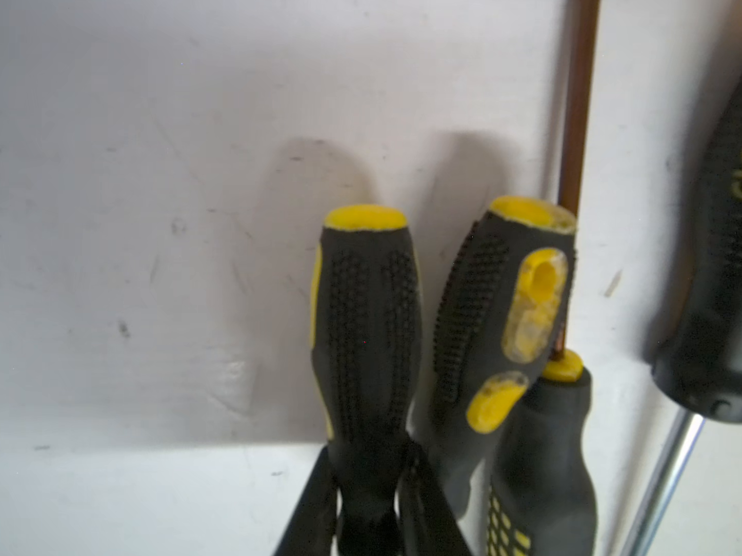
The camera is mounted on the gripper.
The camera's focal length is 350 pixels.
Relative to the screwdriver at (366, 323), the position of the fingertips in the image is lower.
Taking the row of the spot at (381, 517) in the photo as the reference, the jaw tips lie above it.
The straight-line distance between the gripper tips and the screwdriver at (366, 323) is 0.049 metres.
